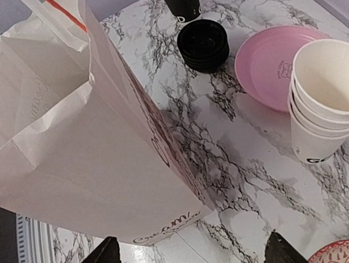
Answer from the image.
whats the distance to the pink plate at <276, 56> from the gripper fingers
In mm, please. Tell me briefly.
The distance from the fingertips to the pink plate at <276, 56> is 395 millimeters.
